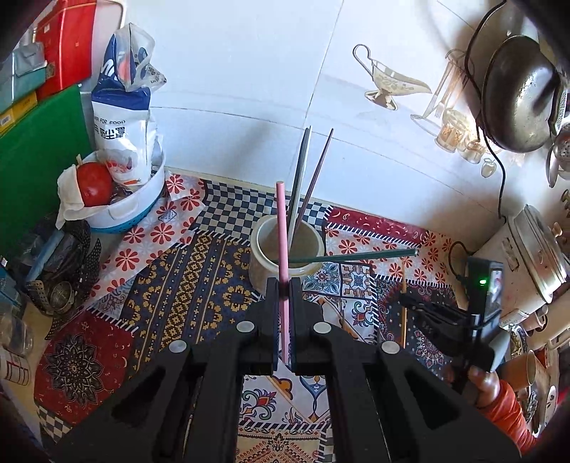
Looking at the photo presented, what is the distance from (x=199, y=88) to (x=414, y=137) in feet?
1.147

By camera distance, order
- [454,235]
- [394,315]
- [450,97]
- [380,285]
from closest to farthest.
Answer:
[450,97]
[394,315]
[380,285]
[454,235]

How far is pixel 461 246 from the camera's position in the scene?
43.7 centimetres

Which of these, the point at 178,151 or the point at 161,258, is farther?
the point at 178,151

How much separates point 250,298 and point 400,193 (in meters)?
0.328

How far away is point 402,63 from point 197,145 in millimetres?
357

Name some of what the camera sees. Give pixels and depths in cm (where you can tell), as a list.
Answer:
- pink chopstick (281, 228): 13.6 cm
- white cup (286, 249)
- green chopstick (356, 255)

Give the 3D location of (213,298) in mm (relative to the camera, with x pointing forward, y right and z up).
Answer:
(291, -102, -99)

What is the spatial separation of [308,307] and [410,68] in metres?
0.331

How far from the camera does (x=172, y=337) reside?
0.784ft

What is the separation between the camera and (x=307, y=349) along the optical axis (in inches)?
2.71

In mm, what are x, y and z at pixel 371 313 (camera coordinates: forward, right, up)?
(328, 144, -142)

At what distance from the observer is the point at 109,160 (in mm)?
218

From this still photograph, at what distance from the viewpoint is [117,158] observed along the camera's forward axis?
8.59 inches

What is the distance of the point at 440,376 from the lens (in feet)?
0.848

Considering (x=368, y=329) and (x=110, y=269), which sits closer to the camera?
(x=110, y=269)

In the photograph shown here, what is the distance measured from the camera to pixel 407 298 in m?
0.278

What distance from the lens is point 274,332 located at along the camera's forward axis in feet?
0.252
